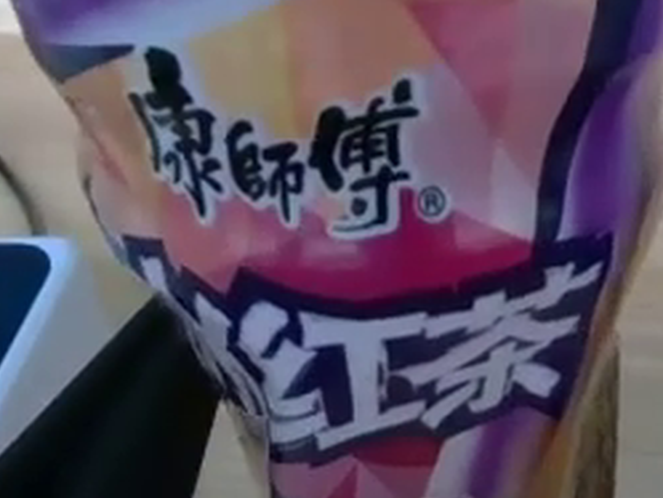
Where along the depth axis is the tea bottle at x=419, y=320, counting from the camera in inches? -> 2.8 inches
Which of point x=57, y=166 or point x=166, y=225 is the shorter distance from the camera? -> point x=166, y=225
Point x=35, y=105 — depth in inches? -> 18.1 inches
